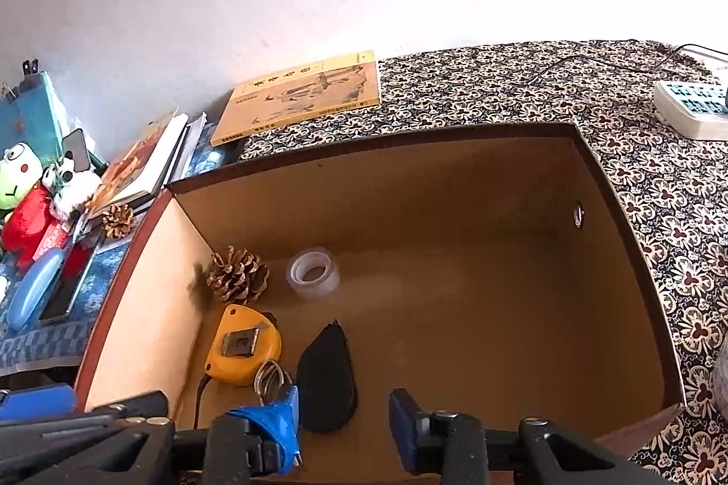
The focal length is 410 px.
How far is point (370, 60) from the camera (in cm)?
57.0
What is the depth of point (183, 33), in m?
0.56
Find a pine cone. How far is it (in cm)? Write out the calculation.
Position in the image: (238, 275)
Edge pixels: (232, 302), (244, 248)
Size in the image = sqrt((244 - 232)^2 + (302 - 248)^2) = 55 px
True size ≈ 4.8 cm
Distance = focal length * true size / size in the image = 410 * 4.8 / 55 = 35.8 cm
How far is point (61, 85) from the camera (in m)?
0.60
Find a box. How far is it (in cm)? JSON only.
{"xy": [497, 290], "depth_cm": 29.9}
